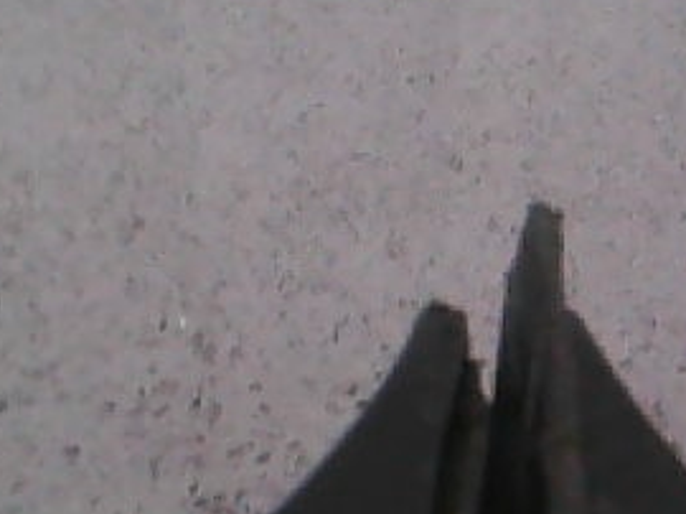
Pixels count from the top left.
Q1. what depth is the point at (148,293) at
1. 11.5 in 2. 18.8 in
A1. 1

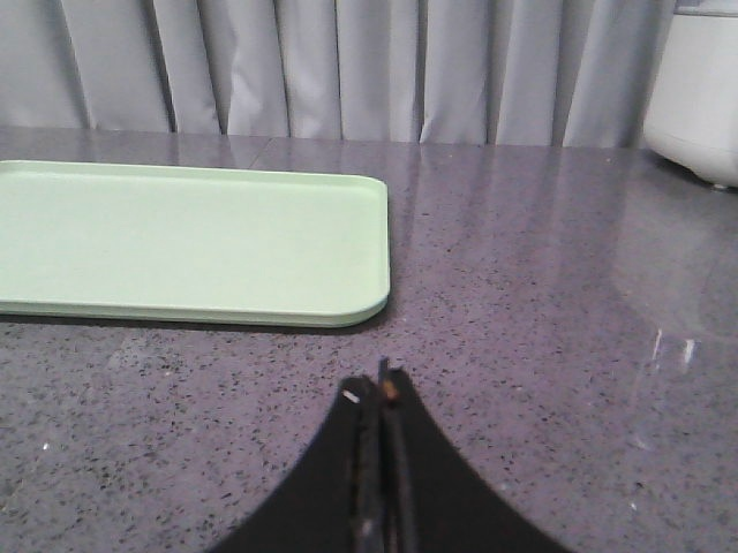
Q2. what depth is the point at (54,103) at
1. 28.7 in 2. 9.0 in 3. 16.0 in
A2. 1

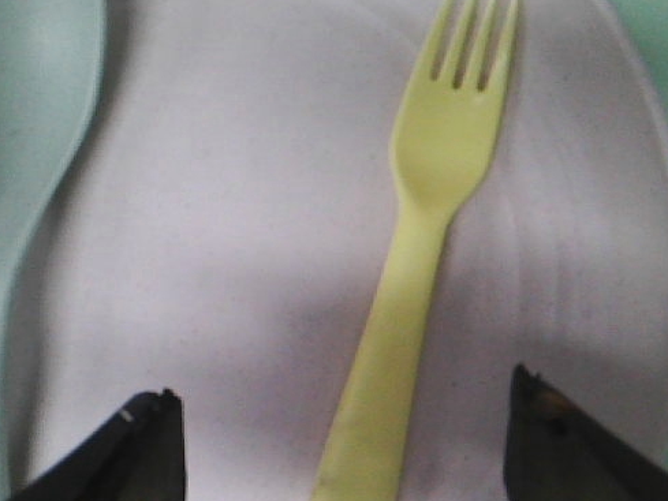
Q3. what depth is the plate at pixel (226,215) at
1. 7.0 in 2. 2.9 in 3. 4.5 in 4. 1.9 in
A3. 1

